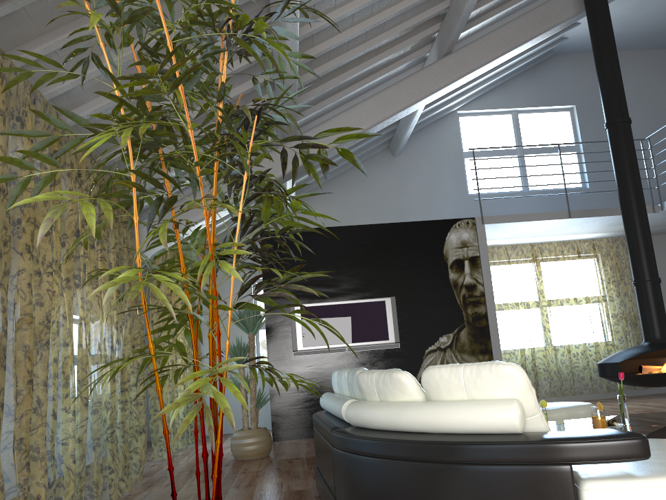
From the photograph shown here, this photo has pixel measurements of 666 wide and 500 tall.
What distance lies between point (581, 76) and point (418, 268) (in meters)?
5.18

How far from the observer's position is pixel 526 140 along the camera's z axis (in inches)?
404

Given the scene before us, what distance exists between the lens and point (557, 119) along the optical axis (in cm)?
1039

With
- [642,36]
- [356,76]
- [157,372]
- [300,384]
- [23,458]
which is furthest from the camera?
[642,36]

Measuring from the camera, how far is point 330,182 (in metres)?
9.77

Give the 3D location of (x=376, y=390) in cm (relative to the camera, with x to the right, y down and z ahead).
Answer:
(20, 65, 282)

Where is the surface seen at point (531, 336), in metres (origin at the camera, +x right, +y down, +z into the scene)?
(5.99, 2.61, 18.36)

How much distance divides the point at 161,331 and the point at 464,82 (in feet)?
18.4

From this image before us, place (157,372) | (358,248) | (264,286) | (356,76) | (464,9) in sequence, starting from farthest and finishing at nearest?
(358,248)
(356,76)
(464,9)
(264,286)
(157,372)

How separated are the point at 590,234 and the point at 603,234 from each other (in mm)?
246

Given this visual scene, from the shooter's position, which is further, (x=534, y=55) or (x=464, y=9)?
(x=534, y=55)

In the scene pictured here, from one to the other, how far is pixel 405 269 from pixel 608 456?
586 cm

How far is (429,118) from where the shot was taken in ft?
32.7

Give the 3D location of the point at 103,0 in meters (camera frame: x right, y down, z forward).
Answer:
(-0.75, -0.82, 2.00)

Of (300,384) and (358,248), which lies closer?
(300,384)

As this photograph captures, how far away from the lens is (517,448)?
2.11 meters

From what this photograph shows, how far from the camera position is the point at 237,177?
217 cm

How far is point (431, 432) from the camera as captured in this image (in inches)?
96.3

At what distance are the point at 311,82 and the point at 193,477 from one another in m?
3.84

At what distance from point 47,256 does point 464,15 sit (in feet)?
26.8

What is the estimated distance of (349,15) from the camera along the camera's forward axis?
16.8ft

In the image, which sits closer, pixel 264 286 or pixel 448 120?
pixel 264 286

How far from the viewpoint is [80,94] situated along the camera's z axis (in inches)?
164
